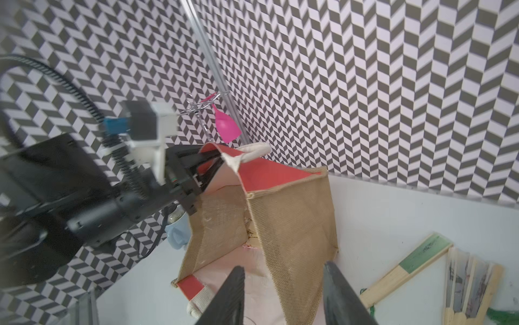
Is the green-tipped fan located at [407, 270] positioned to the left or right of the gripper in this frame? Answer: right
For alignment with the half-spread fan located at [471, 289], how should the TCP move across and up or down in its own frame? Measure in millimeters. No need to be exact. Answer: 335 mm right, 214 mm down
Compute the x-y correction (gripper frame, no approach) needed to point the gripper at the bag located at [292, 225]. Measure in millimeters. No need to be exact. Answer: 33 mm right, 90 mm down
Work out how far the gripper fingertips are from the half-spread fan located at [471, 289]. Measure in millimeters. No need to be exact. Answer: approximately 416 mm
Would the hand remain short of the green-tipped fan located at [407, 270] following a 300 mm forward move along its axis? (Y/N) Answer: N
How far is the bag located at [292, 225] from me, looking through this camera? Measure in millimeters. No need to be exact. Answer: approximately 248 mm
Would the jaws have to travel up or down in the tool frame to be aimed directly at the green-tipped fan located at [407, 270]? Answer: down
